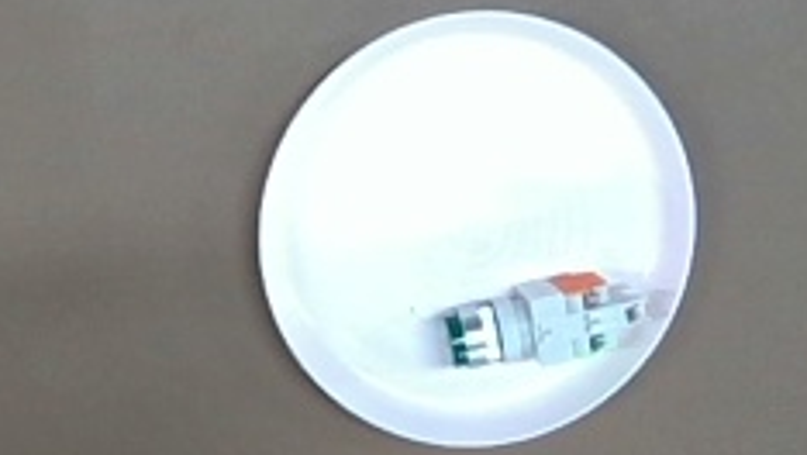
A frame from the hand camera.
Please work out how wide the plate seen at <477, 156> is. Somewhere near 7.3 in.
